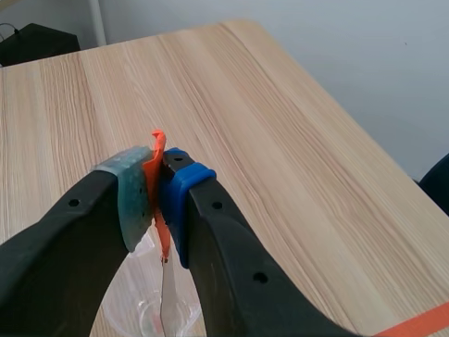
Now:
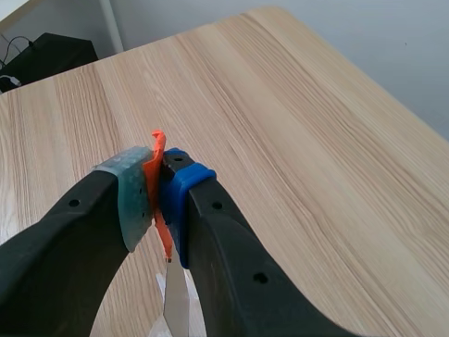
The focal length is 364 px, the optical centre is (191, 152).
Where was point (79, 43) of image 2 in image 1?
[64, 36]
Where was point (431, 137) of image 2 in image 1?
[368, 143]
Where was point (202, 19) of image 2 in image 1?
[184, 26]
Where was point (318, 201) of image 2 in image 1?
[266, 187]
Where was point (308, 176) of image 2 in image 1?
[261, 166]
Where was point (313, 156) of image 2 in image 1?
[267, 149]
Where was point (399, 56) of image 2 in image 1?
[357, 78]
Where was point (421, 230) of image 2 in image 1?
[349, 216]
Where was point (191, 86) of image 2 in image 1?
[166, 81]
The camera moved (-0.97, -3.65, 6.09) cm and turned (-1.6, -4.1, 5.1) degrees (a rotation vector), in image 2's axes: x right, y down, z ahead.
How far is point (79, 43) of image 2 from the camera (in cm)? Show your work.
Match in image 1: (64, 36)
Lens distortion: small
With the camera's turn undone = (64, 36) rotated by (1.6, 4.1, -5.1) degrees = (82, 38)
Disparity in y = 38 - 43 = -5 px, too small to triangulate
Depth by eye ≈ 122.4 cm
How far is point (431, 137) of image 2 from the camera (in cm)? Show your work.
Match in image 1: (368, 143)
Lens distortion: too large to triangulate
Depth by eye ≈ 48.8 cm
